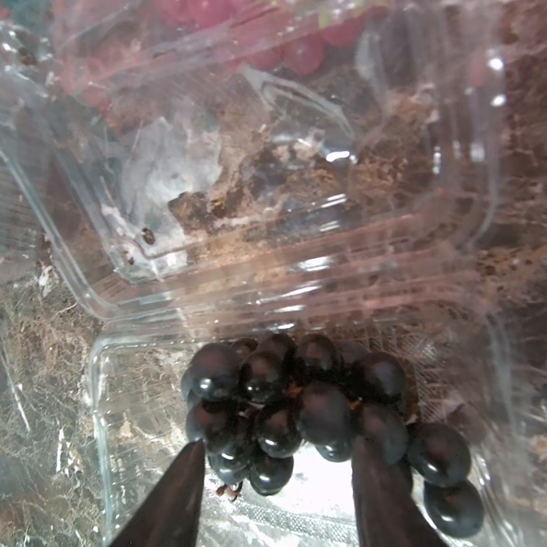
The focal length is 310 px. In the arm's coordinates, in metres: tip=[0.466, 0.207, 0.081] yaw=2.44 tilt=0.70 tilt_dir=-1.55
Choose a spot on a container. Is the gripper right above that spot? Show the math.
Container: at (106, 426)
Going straight down, the gripper lands at: (293, 440)
Offset right in the picture ≈ -0.187 m
Offset up in the picture ≈ -0.051 m, ignoring height (the point only appears above the landing spot because of the viewpoint)
Picture right, in the arm's axes = (cos(yaw), sin(yaw)) = (cos(2.44), sin(2.44)) = (-0.764, 0.645)
Picture up, in the arm's axes = (-sin(yaw), cos(yaw)) = (-0.645, -0.764)
Move = offset right × picture right + offset up × picture up = -0.187 × (-0.764, 0.645) + (-0.051) × (-0.645, -0.764) = (0.176, -0.082) m
Goal = tip + move = (0.466, 0.207) + (0.176, -0.082) = (0.642, 0.125) m
Length of the move = √(0.176² + (-0.082)²) = 0.194 m
Lined up (within 0.02 m)? 0.194 ≥ 0.02, so no
